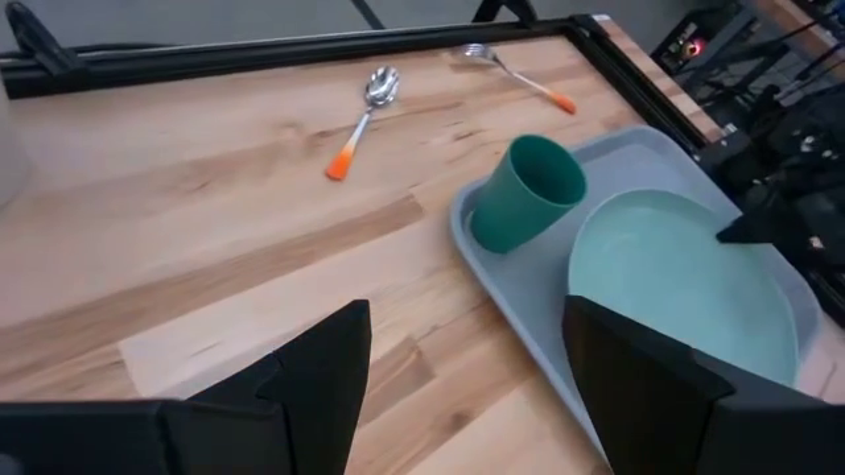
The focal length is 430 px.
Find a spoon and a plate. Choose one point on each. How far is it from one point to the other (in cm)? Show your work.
Spoon: pixel (379, 91), depth ≈ 47.8 cm
Plate: pixel (688, 284), depth ≈ 47.0 cm
Gap across the image ≈ 40.5 cm
Depth gap = 47.8 - 47.0 = 0.8 cm
Distance = √(gap across the image² + depth gap²) = √(40.5² + 0.8²) = 40.5 cm
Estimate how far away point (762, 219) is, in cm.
42.7
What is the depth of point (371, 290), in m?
0.365
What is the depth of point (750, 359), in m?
0.430
